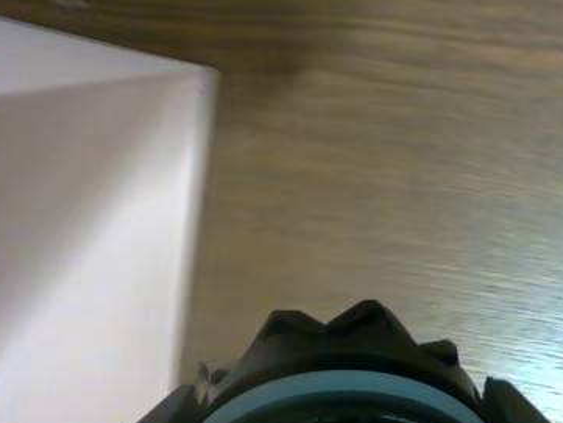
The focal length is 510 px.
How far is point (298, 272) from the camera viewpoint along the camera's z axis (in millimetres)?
190

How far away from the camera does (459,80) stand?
15.4 cm

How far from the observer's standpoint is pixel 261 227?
0.618ft

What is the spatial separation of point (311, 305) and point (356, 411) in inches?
4.84

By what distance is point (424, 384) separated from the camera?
0.239 feet

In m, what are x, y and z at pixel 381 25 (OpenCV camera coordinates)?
(0.031, -0.058, 0.156)

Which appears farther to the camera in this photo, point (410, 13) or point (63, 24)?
point (63, 24)

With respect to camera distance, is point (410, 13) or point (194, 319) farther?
point (194, 319)

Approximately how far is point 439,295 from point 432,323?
1.2 cm

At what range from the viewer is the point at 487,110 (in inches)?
6.09

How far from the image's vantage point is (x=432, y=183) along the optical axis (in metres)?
0.166

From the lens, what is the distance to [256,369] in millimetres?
79

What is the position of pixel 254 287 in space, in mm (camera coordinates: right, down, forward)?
(-10, 30, 197)

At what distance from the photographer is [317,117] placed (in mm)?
170

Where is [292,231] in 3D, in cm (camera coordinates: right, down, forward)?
(0.4, 0.7, 18.5)

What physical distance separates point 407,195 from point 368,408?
0.109 meters

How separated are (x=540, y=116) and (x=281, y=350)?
0.387 feet

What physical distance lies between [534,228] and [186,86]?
0.126 m

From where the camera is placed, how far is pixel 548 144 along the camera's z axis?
152 mm

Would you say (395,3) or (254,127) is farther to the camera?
(254,127)

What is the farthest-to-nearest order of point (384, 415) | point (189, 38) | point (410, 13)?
1. point (189, 38)
2. point (410, 13)
3. point (384, 415)

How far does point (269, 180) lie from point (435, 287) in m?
0.071

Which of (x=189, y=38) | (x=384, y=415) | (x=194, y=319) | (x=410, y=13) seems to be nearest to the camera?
(x=384, y=415)
